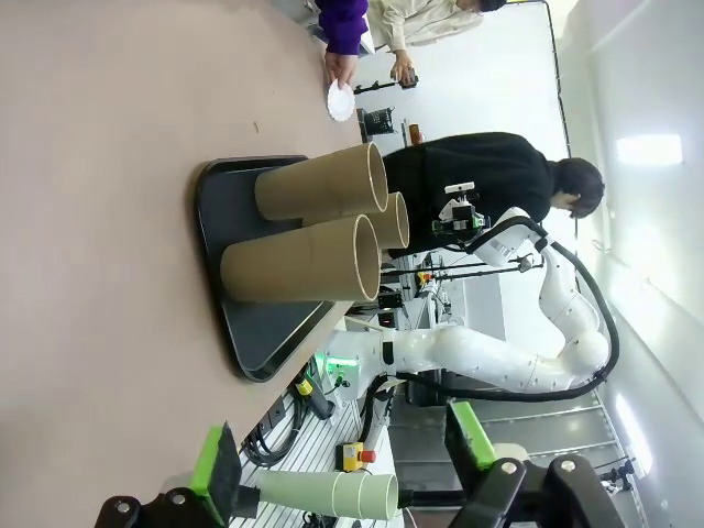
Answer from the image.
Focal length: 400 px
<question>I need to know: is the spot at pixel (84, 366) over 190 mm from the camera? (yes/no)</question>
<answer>Yes</answer>
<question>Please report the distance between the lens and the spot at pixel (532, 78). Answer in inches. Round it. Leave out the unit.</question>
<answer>114</answer>
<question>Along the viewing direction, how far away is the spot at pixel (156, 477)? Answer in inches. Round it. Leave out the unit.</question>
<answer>12</answer>
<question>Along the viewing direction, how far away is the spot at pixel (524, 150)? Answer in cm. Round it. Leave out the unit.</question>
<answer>121</answer>
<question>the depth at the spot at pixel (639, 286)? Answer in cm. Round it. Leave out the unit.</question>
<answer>327</answer>
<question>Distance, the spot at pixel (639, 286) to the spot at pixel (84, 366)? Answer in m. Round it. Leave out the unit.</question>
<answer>4.39</answer>
